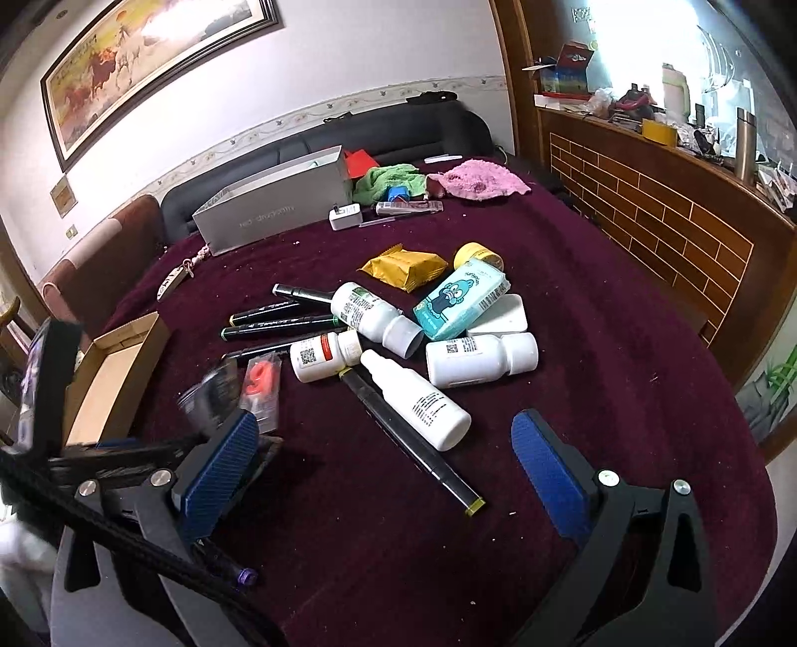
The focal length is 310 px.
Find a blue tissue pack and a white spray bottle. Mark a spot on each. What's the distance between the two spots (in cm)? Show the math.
Blue tissue pack: pixel (461, 301), depth ≈ 22.9 cm
White spray bottle: pixel (419, 402), depth ≈ 18.9 cm
Gap across the image ≈ 7.6 cm
Depth gap = 22.9 − 18.9 = 4.0 cm
Straight-line distance = √(gap across the image² + depth gap²) = √(7.6² + 4.0²) = 8.6 cm
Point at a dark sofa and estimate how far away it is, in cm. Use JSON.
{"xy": [399, 129], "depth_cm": 126.3}
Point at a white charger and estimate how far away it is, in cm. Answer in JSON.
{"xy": [342, 215], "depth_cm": 44.4}
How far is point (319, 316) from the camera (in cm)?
30.3
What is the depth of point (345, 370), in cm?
24.2
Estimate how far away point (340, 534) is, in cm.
15.6
